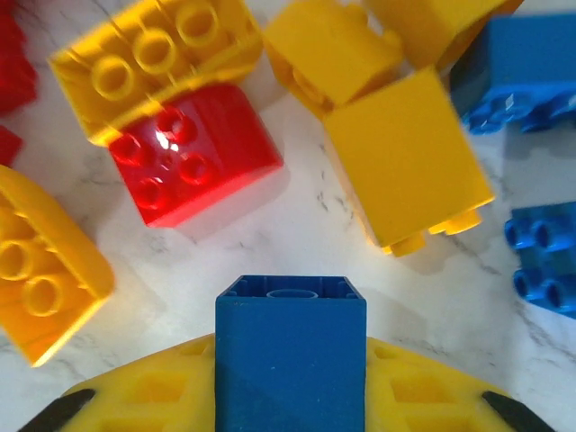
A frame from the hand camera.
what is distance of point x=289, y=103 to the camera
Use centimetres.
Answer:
Close to 12.7cm.
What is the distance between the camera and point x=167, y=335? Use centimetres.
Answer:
Approximately 12.9cm.
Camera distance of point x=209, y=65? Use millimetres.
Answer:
About 108mm.
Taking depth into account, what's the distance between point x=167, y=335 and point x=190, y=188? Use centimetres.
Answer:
Roughly 5.8cm in a straight line.
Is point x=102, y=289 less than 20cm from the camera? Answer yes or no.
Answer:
Yes
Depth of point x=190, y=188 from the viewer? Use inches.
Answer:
4.3in from the camera.
